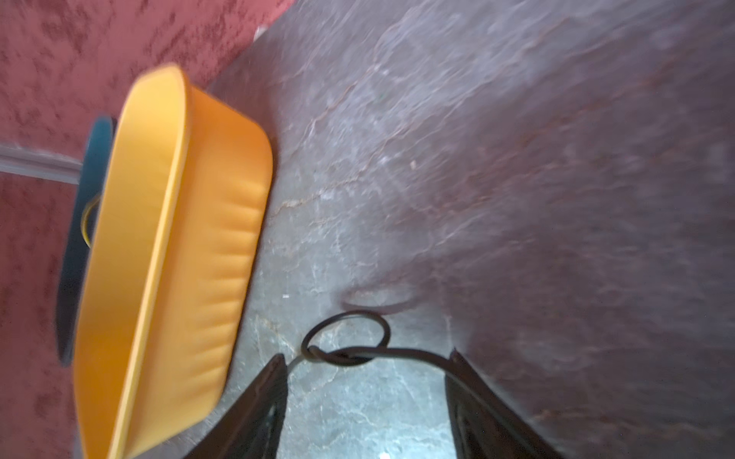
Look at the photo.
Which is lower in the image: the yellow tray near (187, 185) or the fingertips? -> The fingertips.
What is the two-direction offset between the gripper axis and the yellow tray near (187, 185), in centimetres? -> Left 9.2 cm; up 4.2 cm.
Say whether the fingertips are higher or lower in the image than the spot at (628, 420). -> Higher.
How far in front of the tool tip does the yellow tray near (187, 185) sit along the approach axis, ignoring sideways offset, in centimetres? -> 7.1 cm.
